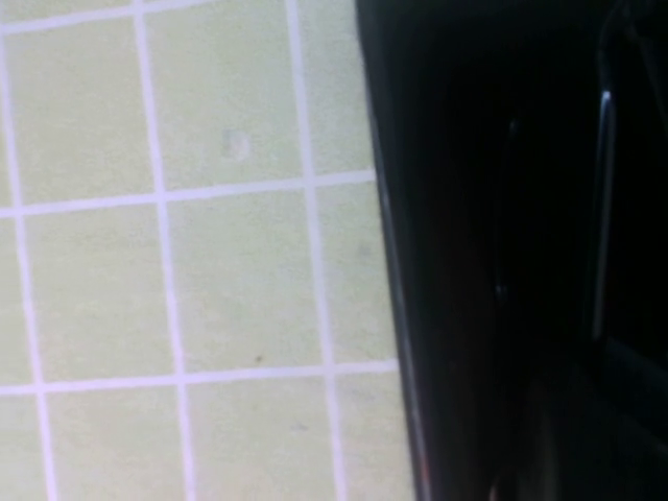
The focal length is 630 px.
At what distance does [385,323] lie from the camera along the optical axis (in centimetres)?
15.6

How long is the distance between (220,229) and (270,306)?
0.023m

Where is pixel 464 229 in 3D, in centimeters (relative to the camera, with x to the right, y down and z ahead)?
(3.0, -0.8, 14.3)

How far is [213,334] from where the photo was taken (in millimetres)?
162

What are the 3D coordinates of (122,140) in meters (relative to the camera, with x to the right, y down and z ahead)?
(-0.053, -0.031, 0.162)

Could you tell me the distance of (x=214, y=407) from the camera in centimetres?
16.3

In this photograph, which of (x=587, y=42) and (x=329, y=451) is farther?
(x=329, y=451)

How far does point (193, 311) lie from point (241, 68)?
6.2 centimetres

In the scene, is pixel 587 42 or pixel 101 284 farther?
pixel 101 284

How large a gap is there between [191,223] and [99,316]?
1.37 inches

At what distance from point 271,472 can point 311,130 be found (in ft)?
0.285

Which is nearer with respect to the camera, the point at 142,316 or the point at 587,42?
the point at 587,42

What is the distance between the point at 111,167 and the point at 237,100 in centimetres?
3.7

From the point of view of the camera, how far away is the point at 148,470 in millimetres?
167

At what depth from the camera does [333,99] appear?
0.509 ft

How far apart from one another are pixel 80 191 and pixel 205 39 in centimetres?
5.0

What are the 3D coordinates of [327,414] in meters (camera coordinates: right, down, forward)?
(-0.001, 0.038, 0.160)

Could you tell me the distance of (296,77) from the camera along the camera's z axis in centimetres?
15.6

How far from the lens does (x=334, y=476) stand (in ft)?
0.528

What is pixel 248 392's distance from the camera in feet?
0.532

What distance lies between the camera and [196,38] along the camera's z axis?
0.519 feet
